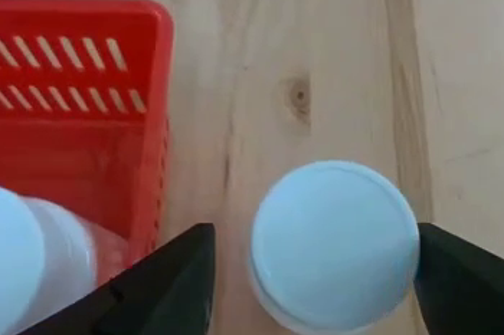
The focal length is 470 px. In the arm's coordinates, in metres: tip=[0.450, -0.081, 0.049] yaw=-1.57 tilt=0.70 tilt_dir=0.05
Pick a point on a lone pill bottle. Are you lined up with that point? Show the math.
Lone pill bottle: at (333, 248)
Going straight down, the gripper lands at: (324, 246)
Error right in the image ≈ 0.001 m
Error up in the image ≈ -0.002 m
Image right, in the arm's axes = (cos(yaw), sin(yaw)) = (cos(-1.57), sin(-1.57)) = (0.001, -1.000)
Image up, in the arm's axes = (-sin(yaw), cos(yaw)) = (1.000, 0.001)
Move = error right * image right + error up * image up = 0.001 * (0.001, -1.000) + (-0.002) * (1.000, 0.001) = (-0.002, -0.001) m
New position = tip + move = (0.450, -0.081) + (-0.002, -0.001) = (0.448, -0.082) m
Distance to move = sqrt((-0.002)^2 + (-0.001)^2) = 0.002 m
Lined up (within 0.02 m)? 0.002 < 0.02, so yes
